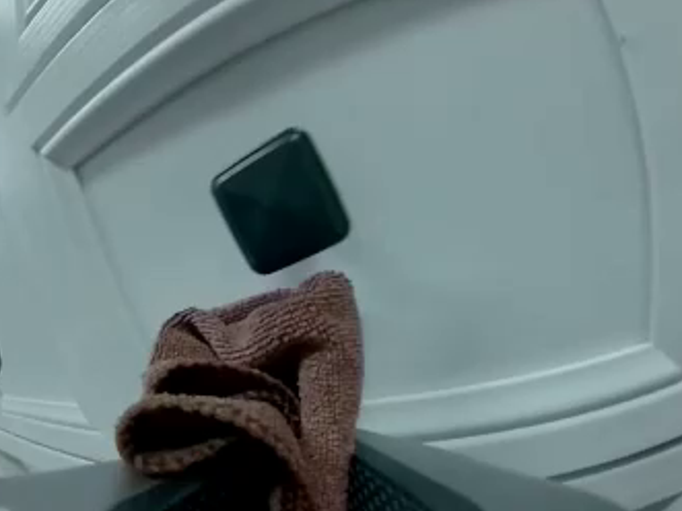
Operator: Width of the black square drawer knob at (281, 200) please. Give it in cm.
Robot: around 3.0 cm
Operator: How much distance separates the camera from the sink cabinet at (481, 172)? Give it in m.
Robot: around 0.075 m
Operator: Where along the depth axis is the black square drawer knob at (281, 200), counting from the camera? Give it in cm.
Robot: around 7.5 cm
